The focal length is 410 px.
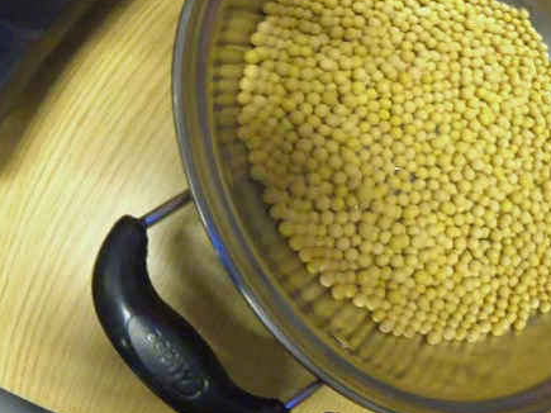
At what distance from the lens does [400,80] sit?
162 mm

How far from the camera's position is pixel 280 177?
15.4 centimetres

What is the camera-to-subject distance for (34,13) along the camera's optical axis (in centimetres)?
10.5

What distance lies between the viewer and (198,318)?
15.2 cm

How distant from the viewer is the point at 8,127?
134mm

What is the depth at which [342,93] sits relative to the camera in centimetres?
15.7

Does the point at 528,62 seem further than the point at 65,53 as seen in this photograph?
Yes

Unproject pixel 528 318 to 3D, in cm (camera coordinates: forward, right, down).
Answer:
(16.5, 12.6, 6.0)

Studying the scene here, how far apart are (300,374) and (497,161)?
0.14m

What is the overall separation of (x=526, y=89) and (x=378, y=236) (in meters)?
0.12

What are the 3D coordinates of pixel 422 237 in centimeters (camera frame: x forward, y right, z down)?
(16.2, 6.2, 1.4)

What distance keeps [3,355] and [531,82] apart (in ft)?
0.94

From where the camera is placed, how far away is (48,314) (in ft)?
0.45

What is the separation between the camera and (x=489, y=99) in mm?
168

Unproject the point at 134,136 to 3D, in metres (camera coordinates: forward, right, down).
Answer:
(0.144, -0.053, -0.031)

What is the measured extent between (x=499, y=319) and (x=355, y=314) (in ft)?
0.24

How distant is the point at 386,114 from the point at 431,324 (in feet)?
0.34

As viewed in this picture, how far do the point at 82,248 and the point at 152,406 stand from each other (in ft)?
0.26

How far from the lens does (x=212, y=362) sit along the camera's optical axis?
10.0 cm

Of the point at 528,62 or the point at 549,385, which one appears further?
the point at 528,62
